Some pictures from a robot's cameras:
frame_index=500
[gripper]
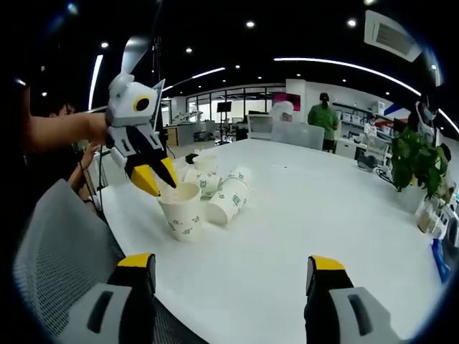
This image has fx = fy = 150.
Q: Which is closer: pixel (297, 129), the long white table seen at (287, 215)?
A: It's the long white table seen at (287, 215).
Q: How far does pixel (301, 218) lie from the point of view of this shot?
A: It's about 315 millimetres away.
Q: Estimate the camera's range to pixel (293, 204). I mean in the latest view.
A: About 367 millimetres.
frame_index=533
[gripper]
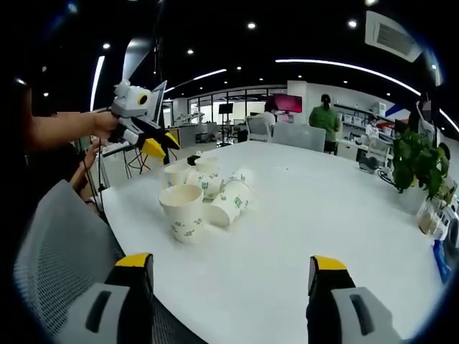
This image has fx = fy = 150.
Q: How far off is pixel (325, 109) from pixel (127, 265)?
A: They're about 2254 millimetres apart.
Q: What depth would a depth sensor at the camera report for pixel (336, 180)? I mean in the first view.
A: I'd estimate 499 millimetres.
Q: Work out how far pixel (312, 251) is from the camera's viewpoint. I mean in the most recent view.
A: 224 millimetres.
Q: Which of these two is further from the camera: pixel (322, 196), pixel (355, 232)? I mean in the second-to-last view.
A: I think pixel (322, 196).
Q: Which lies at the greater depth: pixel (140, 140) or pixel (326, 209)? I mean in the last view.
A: Pixel (326, 209) sits farther back.
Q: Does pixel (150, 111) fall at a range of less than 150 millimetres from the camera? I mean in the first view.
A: No
